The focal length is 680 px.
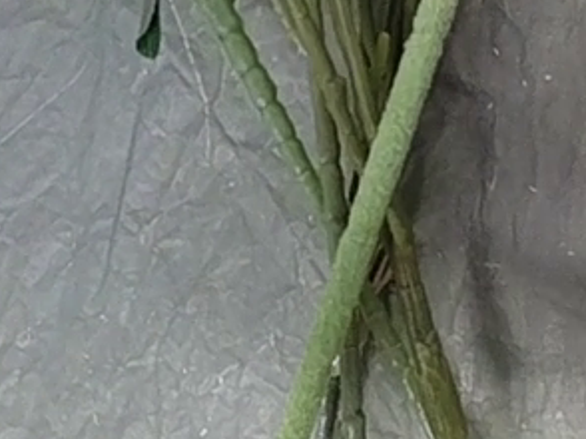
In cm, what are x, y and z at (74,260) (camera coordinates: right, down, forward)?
(-6.7, 1.3, 20.1)

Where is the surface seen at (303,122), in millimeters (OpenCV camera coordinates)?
(3, -24, 167)

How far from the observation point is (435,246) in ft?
0.482

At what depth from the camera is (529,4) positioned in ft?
0.453

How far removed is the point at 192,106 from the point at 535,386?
0.372 ft

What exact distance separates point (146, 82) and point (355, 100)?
79 millimetres

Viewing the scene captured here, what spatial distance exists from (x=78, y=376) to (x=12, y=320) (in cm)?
3.3

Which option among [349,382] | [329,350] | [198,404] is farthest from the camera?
[198,404]

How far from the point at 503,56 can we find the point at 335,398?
8.9 centimetres

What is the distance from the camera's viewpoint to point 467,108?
0.146 m

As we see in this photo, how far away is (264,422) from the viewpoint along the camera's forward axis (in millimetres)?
174

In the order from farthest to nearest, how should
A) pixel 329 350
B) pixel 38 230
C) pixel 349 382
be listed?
pixel 38 230 → pixel 349 382 → pixel 329 350

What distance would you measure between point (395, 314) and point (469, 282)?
1.7 centimetres

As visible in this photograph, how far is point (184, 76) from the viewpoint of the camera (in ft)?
0.601

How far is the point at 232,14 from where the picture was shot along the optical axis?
0.150m

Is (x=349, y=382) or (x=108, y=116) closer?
(x=349, y=382)

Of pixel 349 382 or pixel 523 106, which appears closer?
pixel 523 106

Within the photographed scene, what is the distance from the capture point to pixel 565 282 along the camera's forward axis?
131mm

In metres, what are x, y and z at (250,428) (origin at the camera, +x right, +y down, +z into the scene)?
(-0.011, 0.056, 0.175)

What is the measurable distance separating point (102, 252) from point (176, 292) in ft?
0.094

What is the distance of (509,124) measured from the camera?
140 millimetres

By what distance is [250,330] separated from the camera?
0.176m

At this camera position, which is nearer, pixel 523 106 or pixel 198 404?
pixel 523 106
